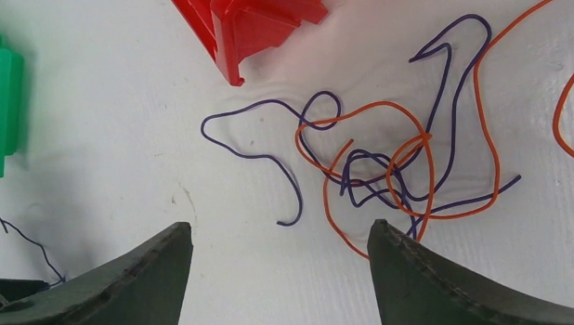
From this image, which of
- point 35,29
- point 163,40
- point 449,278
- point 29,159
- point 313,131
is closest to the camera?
point 449,278

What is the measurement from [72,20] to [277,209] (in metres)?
0.235

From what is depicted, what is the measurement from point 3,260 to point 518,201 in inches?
20.17

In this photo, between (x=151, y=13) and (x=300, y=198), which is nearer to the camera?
(x=300, y=198)

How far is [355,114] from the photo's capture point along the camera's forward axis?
0.211m

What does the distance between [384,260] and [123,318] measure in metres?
0.077

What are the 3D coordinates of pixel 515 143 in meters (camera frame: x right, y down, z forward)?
(0.108, -0.009, 0.189)

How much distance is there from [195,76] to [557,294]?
246 mm

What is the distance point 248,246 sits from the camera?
10.77 inches

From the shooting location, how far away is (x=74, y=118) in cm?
34.3

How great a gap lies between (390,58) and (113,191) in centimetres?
24.8

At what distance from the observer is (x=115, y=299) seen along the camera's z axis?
78mm

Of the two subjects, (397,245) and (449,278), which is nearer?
(449,278)

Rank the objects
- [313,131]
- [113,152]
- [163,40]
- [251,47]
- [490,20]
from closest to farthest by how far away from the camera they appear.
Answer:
[490,20]
[251,47]
[313,131]
[163,40]
[113,152]

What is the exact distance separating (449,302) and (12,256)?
49.5cm

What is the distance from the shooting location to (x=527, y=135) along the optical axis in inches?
7.36

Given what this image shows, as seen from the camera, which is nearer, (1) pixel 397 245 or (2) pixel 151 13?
(1) pixel 397 245

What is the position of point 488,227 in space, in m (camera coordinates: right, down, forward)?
(0.101, 0.033, 0.200)

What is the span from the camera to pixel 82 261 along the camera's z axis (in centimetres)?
36.8

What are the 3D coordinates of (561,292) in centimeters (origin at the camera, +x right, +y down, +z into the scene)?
(13.2, 6.3, 18.8)

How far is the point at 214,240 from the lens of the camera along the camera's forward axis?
287mm

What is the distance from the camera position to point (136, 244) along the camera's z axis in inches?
12.92

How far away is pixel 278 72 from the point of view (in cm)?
24.4
